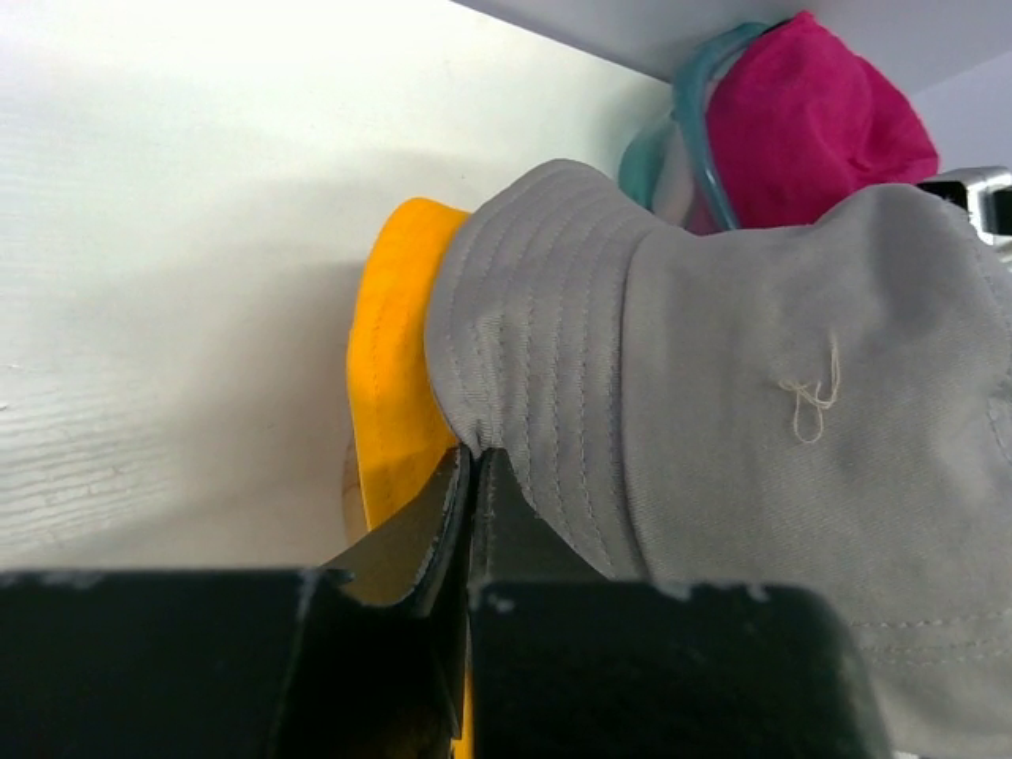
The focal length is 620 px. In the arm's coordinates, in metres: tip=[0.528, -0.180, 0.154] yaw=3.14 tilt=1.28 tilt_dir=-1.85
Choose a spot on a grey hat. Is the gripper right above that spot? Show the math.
Grey hat: pixel (756, 404)
Going straight down, the gripper lands at: (268, 499)
Offset right in the image ≈ 0.036 m
Offset up in the image ≈ 0.009 m
Image right, in the arm's axes = (cos(yaw), sin(yaw)) = (cos(3.14), sin(3.14)) = (-1.000, 0.002)
Image up, in the arm's axes = (-sin(yaw), cos(yaw)) = (-0.002, -1.000)
Move = offset right × image right + offset up × image up = 0.036 × (-1.000, 0.002) + 0.009 × (-0.002, -1.000) = (-0.036, -0.009) m
Target = tip + move = (0.528, -0.180) + (-0.036, -0.009) = (0.492, -0.189) m
Distance to move = √((-0.036)² + (-0.009)²) = 0.037 m
Lined up (within 0.02 m)? 0.037 ≥ 0.02, so no
